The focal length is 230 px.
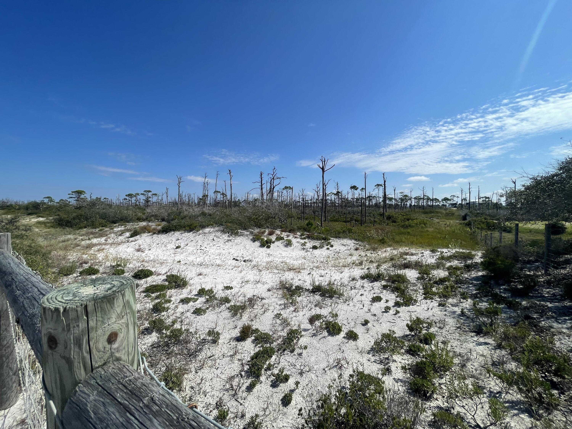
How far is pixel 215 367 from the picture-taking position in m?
4.50

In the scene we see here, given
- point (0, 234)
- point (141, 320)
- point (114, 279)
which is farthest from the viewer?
point (141, 320)

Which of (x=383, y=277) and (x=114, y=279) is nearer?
(x=114, y=279)

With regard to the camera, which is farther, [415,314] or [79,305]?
[415,314]

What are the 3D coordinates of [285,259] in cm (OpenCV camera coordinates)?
(-3, 276, 1423)

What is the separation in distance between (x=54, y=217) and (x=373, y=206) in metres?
69.1

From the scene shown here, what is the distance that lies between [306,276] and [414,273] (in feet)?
15.9

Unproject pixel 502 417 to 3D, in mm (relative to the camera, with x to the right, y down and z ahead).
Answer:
(3027, 2838, 3229)

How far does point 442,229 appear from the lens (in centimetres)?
2702

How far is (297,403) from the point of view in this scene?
3.77 meters

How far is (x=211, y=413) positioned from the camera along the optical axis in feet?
11.7

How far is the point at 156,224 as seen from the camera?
69.3 ft

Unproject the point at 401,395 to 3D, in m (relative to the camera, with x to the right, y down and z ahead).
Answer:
(1.88, 2.96, 3.77)

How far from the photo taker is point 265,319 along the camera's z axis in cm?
632

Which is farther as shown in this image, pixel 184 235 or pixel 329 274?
pixel 184 235

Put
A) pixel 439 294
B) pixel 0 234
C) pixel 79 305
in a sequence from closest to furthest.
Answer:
pixel 79 305, pixel 0 234, pixel 439 294

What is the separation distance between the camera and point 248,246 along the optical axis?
54.4ft

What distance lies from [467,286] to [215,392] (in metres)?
9.28

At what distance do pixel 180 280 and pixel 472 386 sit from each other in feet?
28.8

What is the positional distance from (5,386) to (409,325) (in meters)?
7.37

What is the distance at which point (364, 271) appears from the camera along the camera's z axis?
35.7ft

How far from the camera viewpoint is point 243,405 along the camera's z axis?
3.73 m

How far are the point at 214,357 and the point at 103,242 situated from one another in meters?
16.6
